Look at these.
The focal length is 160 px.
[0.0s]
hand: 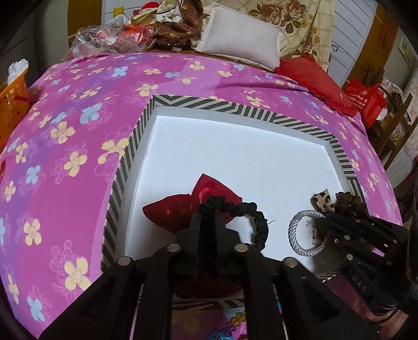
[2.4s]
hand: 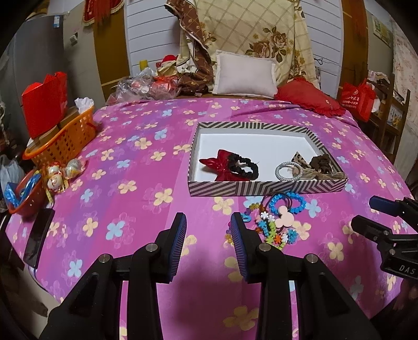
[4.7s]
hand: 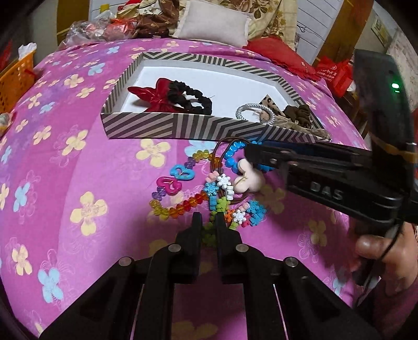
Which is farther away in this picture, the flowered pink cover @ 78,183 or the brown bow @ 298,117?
The brown bow.
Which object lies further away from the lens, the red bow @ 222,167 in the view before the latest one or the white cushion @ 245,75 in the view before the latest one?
The white cushion, I'd say.
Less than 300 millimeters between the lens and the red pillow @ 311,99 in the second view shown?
No.
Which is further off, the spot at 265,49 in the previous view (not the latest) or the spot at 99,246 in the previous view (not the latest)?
Farther: the spot at 265,49 in the previous view (not the latest)
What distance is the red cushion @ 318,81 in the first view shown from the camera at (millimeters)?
That's 463 millimeters.
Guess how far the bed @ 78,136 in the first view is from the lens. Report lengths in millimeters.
It's about 172 millimeters away.
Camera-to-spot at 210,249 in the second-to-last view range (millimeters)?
Depth: 207 millimeters.
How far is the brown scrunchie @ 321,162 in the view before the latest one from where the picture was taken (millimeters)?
It's 278 millimeters away.
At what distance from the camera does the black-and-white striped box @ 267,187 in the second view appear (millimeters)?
It's roughly 253 millimeters from the lens.
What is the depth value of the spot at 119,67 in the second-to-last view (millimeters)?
About 946 millimeters from the camera.
